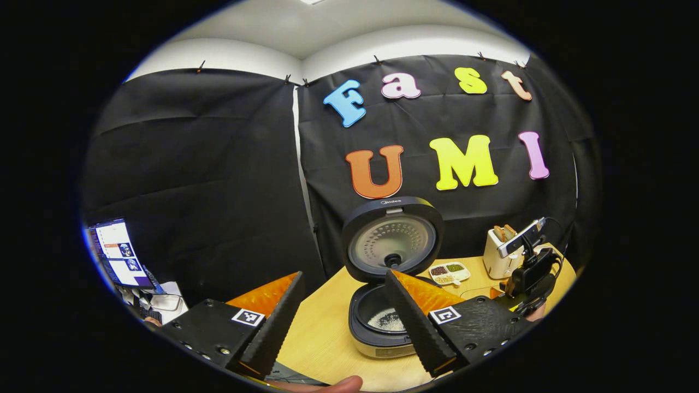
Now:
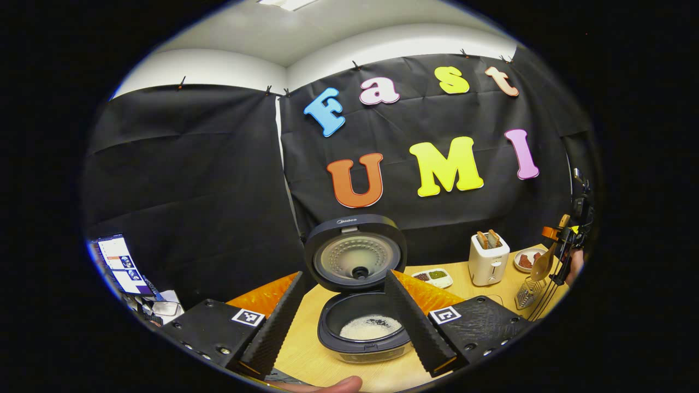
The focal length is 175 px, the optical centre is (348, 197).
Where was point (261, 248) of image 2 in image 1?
[273, 238]
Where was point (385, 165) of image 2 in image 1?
[405, 157]
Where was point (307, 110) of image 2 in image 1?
[326, 100]
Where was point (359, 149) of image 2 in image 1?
[379, 140]
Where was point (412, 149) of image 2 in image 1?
[431, 144]
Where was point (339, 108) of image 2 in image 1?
[360, 100]
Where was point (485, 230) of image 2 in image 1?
[501, 225]
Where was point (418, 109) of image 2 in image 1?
[438, 106]
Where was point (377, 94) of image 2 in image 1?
[398, 88]
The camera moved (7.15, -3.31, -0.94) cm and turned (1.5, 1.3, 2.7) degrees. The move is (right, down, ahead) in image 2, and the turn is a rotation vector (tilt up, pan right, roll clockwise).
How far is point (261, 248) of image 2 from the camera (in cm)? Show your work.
Same point in image 1: (273, 238)
Lens distortion: too large to triangulate
Estimated depth ≈ 83.0 cm
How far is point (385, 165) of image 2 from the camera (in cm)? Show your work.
Same point in image 1: (405, 157)
Lens distortion: too large to triangulate
Estimated depth ≈ 82.9 cm
